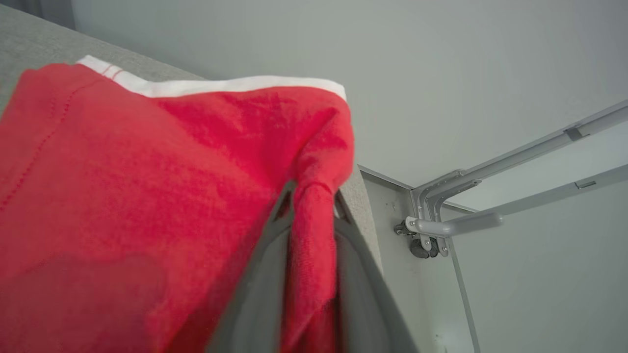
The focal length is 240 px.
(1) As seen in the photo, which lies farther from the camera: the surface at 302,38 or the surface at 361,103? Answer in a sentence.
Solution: Looking at the surface at 302,38 and the surface at 361,103, the one further back is the surface at 361,103.
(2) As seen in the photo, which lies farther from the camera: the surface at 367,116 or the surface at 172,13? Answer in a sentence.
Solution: Looking at the surface at 367,116 and the surface at 172,13, the one further back is the surface at 367,116.
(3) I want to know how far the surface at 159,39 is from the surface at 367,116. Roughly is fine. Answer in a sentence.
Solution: The estimated distance from the surface at 367,116 to the surface at 159,39 is 42 cm.
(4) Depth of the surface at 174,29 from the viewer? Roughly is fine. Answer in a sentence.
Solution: In camera coordinates, the surface at 174,29 has a depth of 37 cm.
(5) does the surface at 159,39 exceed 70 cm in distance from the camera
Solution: no
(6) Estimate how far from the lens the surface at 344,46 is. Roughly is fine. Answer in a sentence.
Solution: From the viewpoint of this photo, the surface at 344,46 is 41 cm away.
